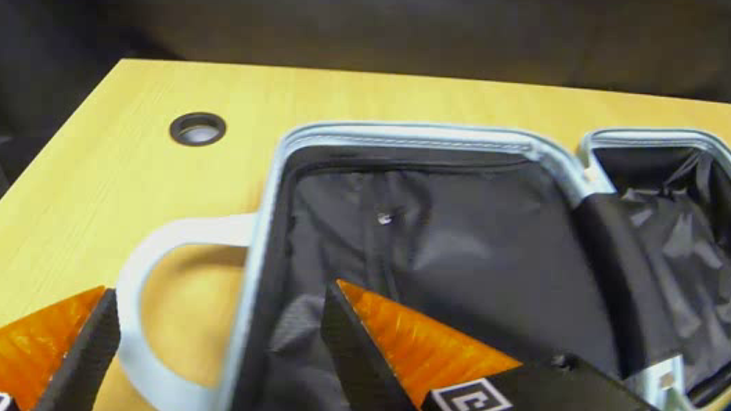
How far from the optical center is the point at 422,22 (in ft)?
1.459

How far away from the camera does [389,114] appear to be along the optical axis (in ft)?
1.421

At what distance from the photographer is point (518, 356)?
21.2 cm

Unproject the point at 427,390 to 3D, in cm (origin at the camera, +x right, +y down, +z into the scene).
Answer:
(1.8, 5.0, 9.6)

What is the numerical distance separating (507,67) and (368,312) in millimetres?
461

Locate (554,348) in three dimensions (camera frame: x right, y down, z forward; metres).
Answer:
(0.108, 0.092, 0.214)

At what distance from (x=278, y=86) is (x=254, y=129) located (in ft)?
0.295

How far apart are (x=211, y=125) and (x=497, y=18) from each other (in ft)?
1.133

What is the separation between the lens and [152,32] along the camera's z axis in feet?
1.354

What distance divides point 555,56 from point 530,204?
31.2 centimetres

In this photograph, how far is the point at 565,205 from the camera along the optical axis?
0.295m

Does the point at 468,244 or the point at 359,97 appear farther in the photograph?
the point at 359,97

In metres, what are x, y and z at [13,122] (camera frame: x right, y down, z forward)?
(-0.471, -0.107, 0.444)

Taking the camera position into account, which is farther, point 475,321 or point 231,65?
point 231,65

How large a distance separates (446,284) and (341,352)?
124mm

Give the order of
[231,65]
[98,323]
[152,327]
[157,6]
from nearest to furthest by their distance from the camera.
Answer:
[98,323] < [152,327] < [157,6] < [231,65]

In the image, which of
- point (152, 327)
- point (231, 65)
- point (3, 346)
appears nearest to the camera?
point (3, 346)

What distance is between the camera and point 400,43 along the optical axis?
46.2 centimetres

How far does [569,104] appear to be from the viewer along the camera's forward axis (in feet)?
1.665

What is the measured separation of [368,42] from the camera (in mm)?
456

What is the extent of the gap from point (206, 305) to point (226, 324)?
0.060 ft

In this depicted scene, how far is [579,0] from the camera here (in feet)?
1.430

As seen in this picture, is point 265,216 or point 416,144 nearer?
point 265,216
